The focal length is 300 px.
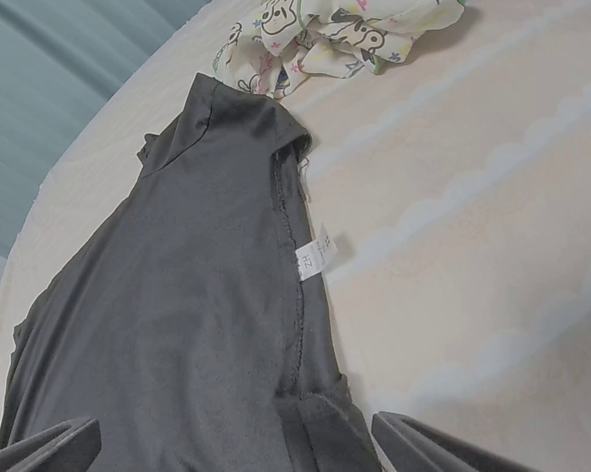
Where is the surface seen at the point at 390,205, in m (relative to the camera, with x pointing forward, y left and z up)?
(0.173, -0.054, 0.017)

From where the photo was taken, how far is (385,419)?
0.086 meters

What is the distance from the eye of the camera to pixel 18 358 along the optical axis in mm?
338

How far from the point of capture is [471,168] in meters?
0.159

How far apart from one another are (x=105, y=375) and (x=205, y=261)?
0.141 m

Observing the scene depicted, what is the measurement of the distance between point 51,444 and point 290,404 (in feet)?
0.331

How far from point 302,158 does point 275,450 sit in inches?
7.49

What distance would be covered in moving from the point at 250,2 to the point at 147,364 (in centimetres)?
72.2

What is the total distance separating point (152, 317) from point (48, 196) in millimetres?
991

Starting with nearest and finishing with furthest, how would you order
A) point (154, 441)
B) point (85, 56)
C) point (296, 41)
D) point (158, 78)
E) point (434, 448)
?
point (434, 448)
point (154, 441)
point (296, 41)
point (158, 78)
point (85, 56)

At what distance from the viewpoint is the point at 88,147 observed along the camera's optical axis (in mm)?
775

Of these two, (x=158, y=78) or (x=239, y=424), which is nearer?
(x=239, y=424)

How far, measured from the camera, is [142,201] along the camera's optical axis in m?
0.321

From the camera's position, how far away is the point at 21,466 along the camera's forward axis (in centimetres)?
3.7

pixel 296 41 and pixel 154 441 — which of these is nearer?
pixel 154 441

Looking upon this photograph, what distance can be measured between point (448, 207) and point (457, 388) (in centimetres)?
8.8

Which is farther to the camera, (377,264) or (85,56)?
(85,56)

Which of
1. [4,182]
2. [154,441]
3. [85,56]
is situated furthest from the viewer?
[4,182]

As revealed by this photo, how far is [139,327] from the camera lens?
0.721 feet

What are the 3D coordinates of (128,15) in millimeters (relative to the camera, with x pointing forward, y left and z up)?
(1071, 689, 1029)

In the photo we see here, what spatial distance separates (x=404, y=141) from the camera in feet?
0.622

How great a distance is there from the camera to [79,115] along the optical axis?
1.306 metres

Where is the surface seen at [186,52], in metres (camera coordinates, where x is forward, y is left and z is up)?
(0.638, 0.239, 0.447)
